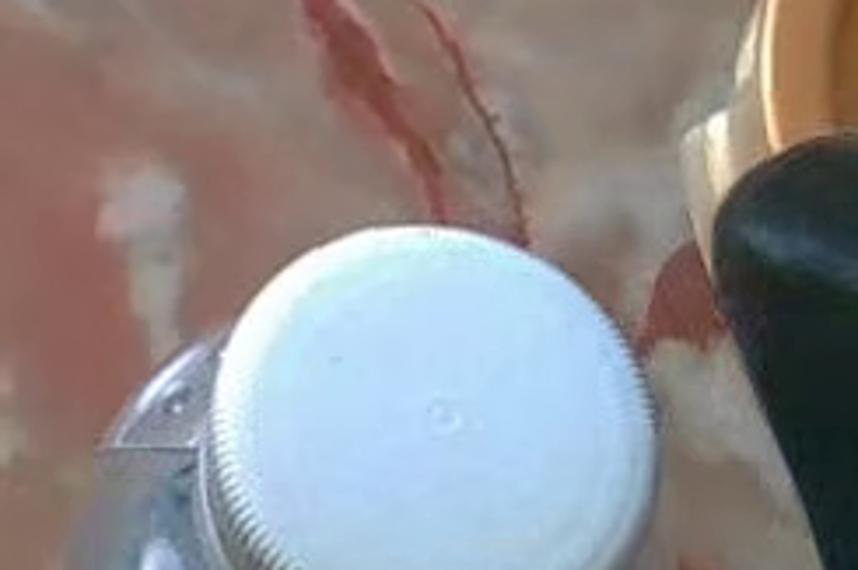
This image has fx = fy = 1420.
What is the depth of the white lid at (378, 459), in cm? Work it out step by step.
Actual size ~ 2.7 cm
Edge pixels: (208, 459), (653, 459)
Size in pixels = 653 - 208 = 445 px
Distance from the camera = focal length * actual size / size in pixels = 1420 * 2.7 / 445 = 8.6 cm
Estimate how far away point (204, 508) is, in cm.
8.9
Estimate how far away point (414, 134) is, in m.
0.25
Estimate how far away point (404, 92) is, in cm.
25.7
